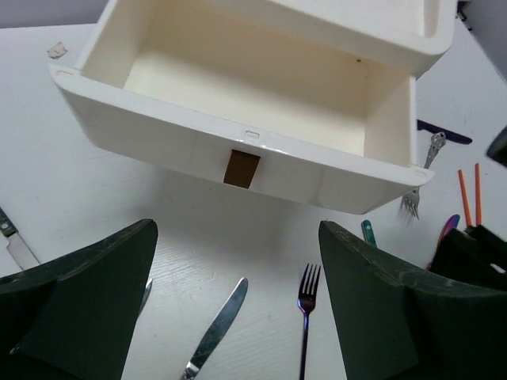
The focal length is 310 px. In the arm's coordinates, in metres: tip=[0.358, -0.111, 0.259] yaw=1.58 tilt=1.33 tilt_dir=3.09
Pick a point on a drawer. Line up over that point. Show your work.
Drawer: at (198, 142)
Going straight down, the gripper lands at: (198, 293)
Offset right in the image ≈ -0.020 m
Offset up in the image ≈ 0.074 m
Image right, in the arm's axes = (cos(yaw), sin(yaw)) = (cos(1.58), sin(1.58)) = (-0.009, 1.000)
Image up, in the arm's axes = (-sin(yaw), cos(yaw)) = (-1.000, -0.009)
Move = offset right * image right + offset up * image up = -0.020 * (-0.009, 1.000) + 0.074 * (-1.000, -0.009) = (-0.074, -0.021) m
Goal = tip + move = (0.358, -0.111) + (-0.074, -0.021) = (0.284, -0.132) m
Distance to move = sqrt((-0.074)^2 + (-0.021)^2) = 0.077 m
Lined up before moving (within 0.02 m)? 0.077 >= 0.02, so no
